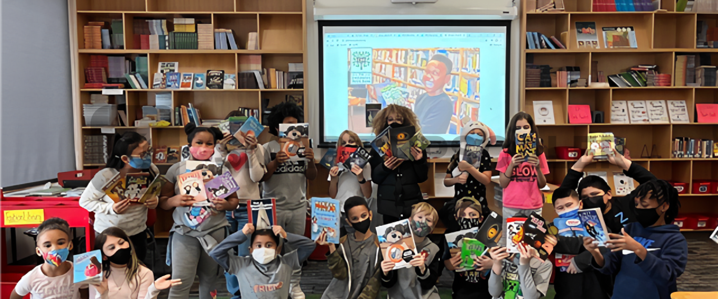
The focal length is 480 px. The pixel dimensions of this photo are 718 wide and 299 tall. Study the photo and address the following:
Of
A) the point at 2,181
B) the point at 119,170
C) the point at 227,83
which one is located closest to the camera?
the point at 119,170

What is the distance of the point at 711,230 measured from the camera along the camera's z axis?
206 inches

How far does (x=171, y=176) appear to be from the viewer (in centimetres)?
273

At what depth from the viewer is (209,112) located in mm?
5266

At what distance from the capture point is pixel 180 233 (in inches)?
105

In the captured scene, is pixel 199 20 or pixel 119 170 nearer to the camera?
pixel 119 170

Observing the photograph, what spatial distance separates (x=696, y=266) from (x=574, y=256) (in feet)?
7.96

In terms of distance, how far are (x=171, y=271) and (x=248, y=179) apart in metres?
0.67

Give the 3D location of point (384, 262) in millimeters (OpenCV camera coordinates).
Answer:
(133, 590, 2516)

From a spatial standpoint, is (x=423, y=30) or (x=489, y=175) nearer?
(x=489, y=175)

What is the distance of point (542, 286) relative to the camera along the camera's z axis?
2.44m

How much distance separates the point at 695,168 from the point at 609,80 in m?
1.49

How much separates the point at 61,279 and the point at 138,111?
3.15 meters

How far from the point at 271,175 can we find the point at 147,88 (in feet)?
8.90

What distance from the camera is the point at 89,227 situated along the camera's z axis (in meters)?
2.87

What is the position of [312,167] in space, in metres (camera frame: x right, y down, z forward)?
(-0.31, 0.12, 3.20)

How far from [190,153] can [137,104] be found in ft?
9.49

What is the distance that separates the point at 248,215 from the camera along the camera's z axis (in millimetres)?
2537

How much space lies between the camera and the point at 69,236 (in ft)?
7.72

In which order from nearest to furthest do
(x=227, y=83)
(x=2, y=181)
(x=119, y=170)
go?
(x=119, y=170) < (x=2, y=181) < (x=227, y=83)

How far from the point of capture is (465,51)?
16.8 ft

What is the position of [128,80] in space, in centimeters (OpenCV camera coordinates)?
(-240, -72, 504)
